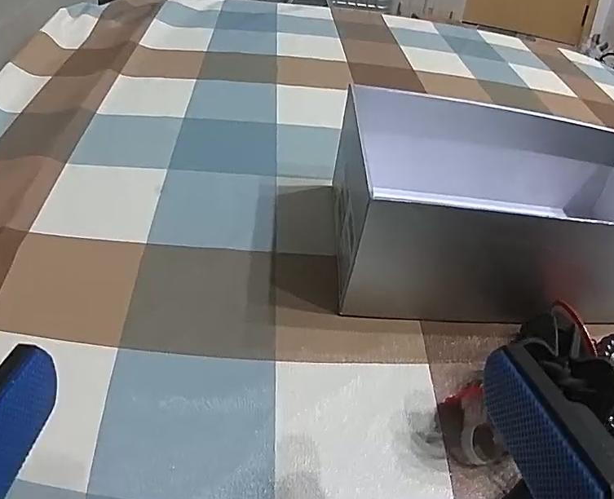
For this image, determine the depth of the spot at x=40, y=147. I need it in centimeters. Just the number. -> 28
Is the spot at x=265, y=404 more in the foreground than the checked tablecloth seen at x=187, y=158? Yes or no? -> yes
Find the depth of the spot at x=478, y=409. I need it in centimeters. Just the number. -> 19
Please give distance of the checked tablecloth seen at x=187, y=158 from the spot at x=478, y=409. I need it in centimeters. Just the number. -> 21
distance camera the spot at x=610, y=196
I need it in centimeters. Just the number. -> 28
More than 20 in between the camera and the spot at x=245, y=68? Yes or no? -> no
